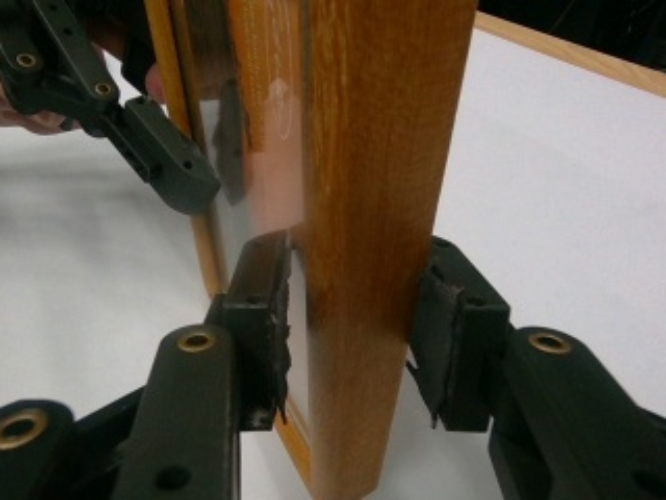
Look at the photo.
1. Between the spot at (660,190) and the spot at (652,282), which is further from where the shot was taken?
The spot at (660,190)
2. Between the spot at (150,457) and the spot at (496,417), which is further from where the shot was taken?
The spot at (496,417)
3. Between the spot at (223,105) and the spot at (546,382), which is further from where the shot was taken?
The spot at (223,105)
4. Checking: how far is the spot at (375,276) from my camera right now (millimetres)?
81 millimetres
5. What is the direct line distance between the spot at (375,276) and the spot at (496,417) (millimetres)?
30 millimetres
